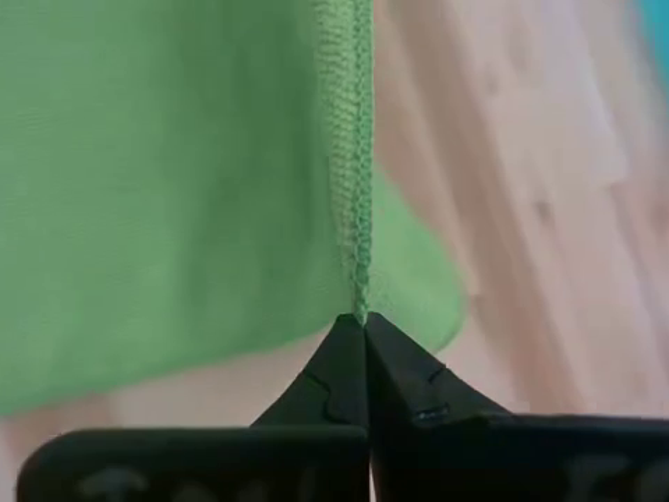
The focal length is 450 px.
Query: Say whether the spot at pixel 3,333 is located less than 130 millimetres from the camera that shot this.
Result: No
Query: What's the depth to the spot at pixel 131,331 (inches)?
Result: 7.1 inches
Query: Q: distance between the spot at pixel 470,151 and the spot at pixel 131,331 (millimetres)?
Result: 191 millimetres
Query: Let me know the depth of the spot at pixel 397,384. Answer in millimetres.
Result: 71 millimetres
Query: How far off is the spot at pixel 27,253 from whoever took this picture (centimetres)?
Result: 17.1 centimetres
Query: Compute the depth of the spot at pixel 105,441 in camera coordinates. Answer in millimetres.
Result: 34 millimetres
